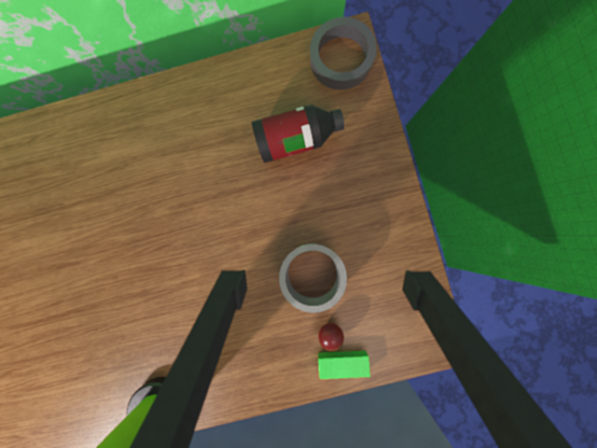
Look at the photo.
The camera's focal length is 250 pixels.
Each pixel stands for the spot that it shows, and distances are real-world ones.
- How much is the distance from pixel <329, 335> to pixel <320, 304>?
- About 5 cm
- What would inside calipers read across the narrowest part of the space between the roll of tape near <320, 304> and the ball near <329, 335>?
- About 3 cm
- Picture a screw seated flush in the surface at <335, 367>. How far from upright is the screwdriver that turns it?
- About 0 degrees
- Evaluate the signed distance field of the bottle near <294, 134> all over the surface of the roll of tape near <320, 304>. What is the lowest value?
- About 13 cm
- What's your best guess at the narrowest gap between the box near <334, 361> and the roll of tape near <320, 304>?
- About 7 cm
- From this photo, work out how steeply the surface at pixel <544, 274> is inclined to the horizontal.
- About 90 degrees
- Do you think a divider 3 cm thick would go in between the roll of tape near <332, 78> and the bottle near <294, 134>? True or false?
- True
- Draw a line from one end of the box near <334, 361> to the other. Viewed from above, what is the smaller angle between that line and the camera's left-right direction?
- About 4 degrees
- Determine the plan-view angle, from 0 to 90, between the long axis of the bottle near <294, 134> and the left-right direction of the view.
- About 15 degrees
